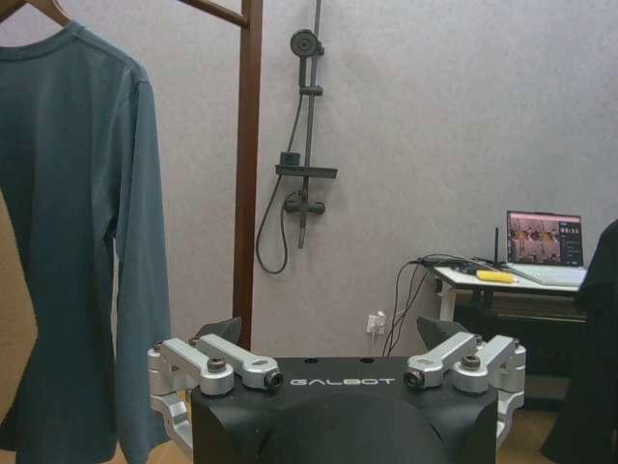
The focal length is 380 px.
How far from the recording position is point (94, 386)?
2.083 ft

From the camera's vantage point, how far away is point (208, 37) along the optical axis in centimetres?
176.4

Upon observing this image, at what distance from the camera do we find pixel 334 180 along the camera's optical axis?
1.830 metres

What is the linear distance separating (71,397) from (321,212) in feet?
4.388

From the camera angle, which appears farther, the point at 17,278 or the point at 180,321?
the point at 180,321

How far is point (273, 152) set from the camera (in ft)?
5.969

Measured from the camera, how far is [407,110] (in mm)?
1786

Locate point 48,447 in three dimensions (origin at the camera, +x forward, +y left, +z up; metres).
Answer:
(0.610, 0.423, -0.339)

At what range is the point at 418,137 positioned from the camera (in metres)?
1.800

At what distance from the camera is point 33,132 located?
0.588 metres

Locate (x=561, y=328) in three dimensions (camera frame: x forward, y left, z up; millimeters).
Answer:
(1634, -1085, -394)

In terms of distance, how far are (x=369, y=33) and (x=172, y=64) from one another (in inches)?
36.65

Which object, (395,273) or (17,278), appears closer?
(17,278)

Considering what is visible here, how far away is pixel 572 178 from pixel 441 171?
2.055 ft

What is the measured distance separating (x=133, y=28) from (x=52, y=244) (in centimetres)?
159.3

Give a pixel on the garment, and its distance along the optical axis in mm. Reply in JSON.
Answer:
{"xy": [82, 233], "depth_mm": 589}

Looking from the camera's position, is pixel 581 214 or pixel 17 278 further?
pixel 581 214

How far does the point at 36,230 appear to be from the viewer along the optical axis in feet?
1.922
